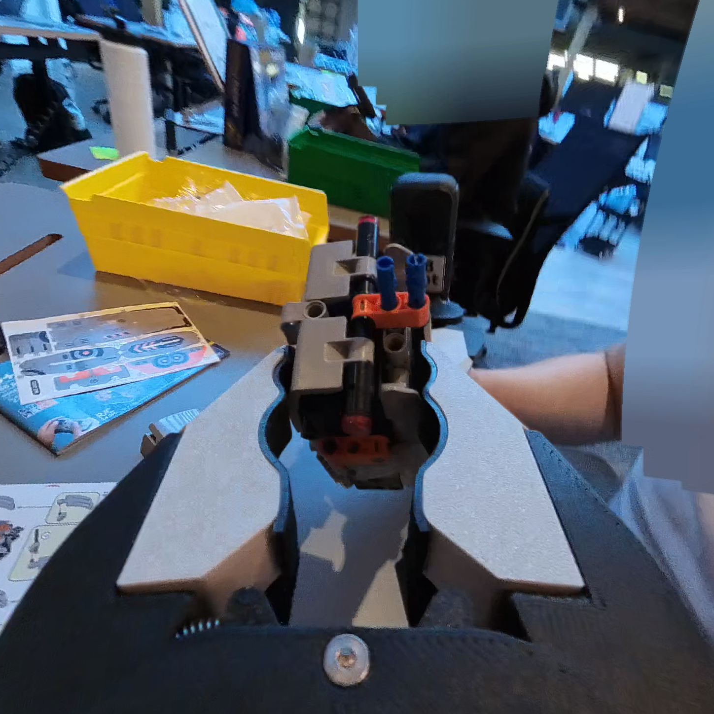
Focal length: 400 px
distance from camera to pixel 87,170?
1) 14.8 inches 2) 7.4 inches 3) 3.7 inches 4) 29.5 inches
4
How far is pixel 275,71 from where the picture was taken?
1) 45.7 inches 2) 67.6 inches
1
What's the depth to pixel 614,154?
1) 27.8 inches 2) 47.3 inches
2
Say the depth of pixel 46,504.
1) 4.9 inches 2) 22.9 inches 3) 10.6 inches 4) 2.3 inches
3
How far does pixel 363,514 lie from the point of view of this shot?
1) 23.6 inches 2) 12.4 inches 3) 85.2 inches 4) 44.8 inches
2
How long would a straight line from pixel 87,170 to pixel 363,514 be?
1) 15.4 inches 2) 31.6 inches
2
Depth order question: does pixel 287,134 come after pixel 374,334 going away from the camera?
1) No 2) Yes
2
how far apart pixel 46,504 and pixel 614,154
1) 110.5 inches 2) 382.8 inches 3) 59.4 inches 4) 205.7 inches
3
